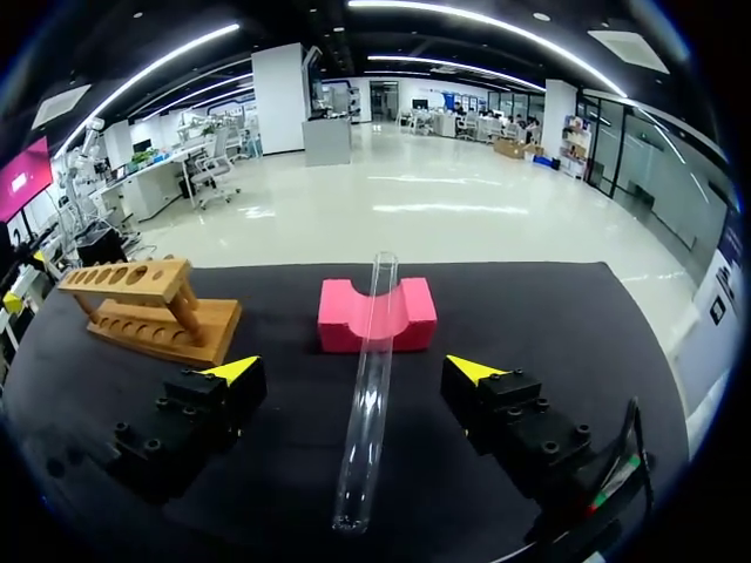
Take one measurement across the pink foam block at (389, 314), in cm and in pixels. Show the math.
Real span ≈ 7.9 cm
Endpoints: (318, 316), (435, 314)
Span in the image = √((435 − 318)² + (316 − 314)²) = 117 px
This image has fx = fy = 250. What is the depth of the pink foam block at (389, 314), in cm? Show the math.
Distance = focal length × real span / span in the image = 250 × 7.9 / 117 = 16.9 cm
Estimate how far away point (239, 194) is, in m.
2.78
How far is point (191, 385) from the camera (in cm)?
6.5
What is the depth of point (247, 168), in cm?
378.9
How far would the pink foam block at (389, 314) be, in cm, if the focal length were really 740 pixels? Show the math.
Distance = focal length × real span / span in the image = 740 × 7.9 / 117 = 50.0 cm
